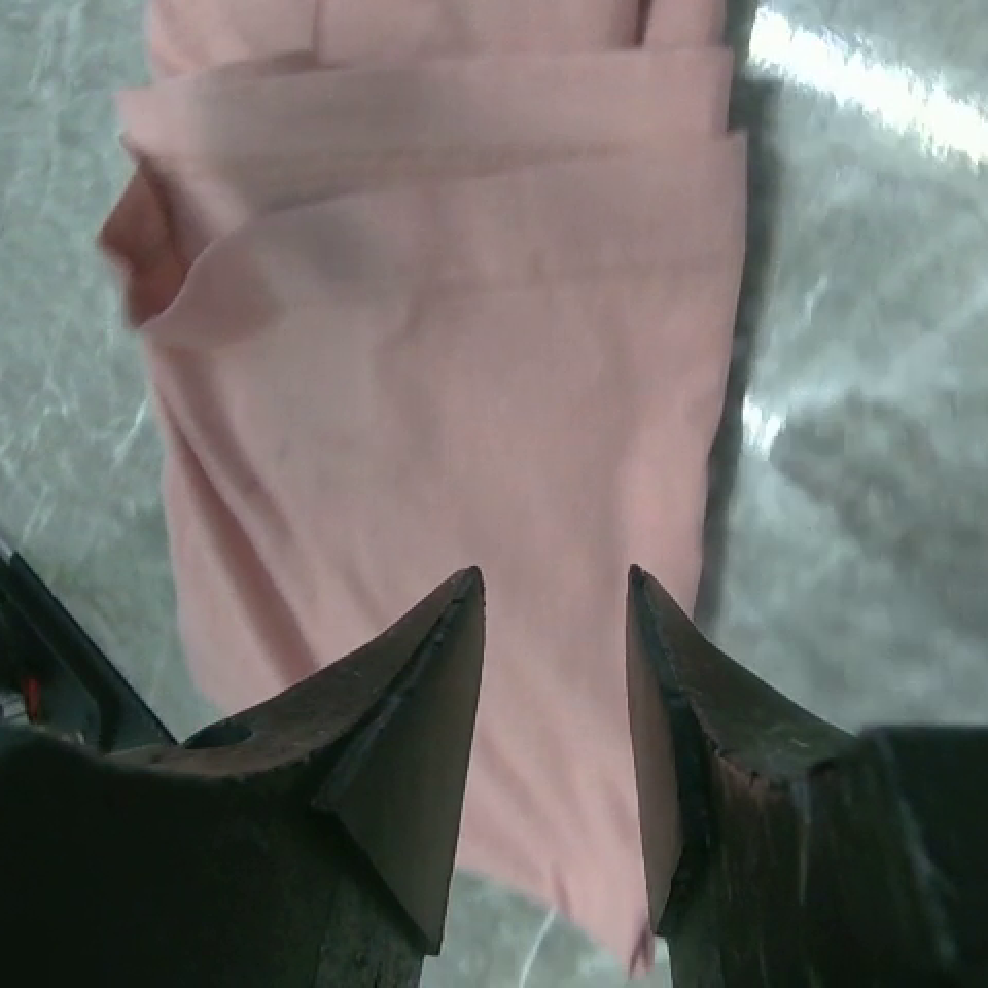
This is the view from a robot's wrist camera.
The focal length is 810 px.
**Looking down the gripper's axis, how far ahead of the tips is the pink cloth @ (425, 241)?**
103 mm

**Tell me the sideways offset of the pink cloth @ (425, 241) relative to the end effector.**
Left: 36 mm

